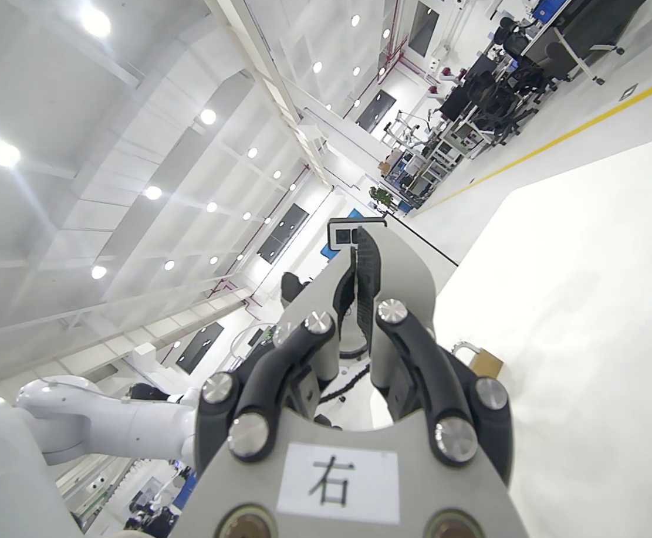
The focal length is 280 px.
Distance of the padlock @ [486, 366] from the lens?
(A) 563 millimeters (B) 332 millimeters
(B) 332 millimeters

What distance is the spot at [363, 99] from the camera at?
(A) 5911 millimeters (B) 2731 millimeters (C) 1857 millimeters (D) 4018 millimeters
(A) 5911 millimeters

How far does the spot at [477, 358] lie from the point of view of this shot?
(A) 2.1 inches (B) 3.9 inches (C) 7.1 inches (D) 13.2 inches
(D) 13.2 inches

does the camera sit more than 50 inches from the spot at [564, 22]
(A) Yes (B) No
(A) Yes

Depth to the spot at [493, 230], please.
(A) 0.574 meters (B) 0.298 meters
(A) 0.574 meters

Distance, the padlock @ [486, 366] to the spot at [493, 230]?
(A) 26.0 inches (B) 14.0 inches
(B) 14.0 inches

